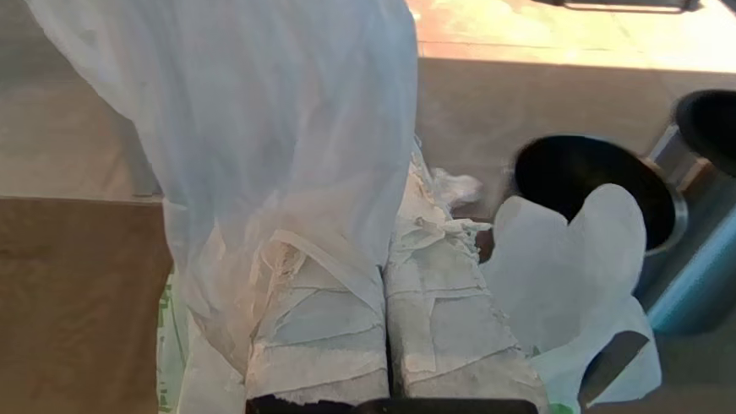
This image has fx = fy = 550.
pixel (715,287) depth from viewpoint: 823 millimeters.
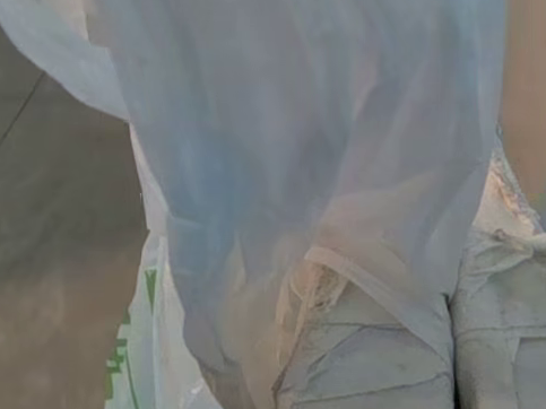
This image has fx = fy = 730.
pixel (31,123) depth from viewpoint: 1177 millimeters.
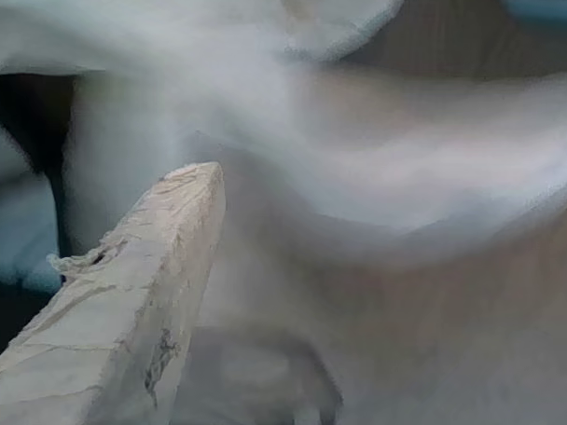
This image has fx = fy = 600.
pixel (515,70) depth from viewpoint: 697 millimeters.
